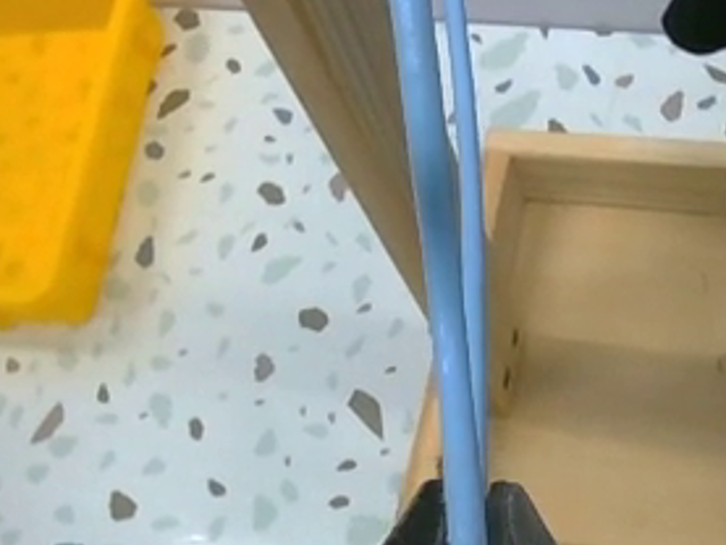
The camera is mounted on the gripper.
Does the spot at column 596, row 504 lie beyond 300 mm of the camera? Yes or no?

Yes

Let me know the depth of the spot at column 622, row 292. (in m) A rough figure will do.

0.54

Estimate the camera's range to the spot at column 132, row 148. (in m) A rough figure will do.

0.68

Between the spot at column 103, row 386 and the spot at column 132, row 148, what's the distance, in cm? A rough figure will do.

16

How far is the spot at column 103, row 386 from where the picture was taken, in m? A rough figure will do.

0.62

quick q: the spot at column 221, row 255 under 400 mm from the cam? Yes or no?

No

